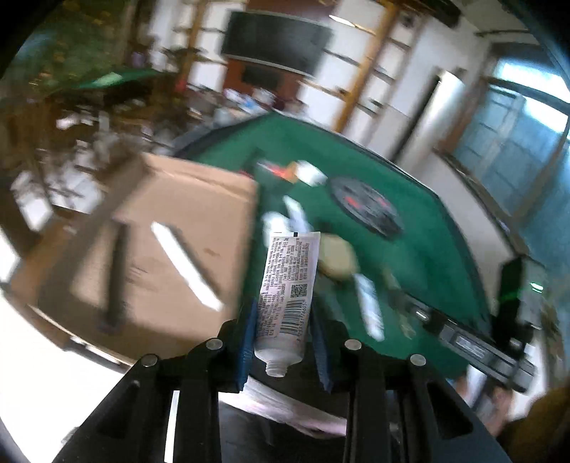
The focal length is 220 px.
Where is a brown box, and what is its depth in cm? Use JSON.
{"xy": [171, 228], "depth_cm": 26.7}
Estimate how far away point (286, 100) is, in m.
2.201
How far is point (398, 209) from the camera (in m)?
0.558
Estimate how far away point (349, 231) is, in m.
0.407
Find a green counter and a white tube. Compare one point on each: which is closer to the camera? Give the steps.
Green counter: at (410, 185), depth ≈ 75.0 cm
White tube: at (285, 303), depth ≈ 11.7 cm
Comparison: 11.7 < 75.0
Answer: white tube
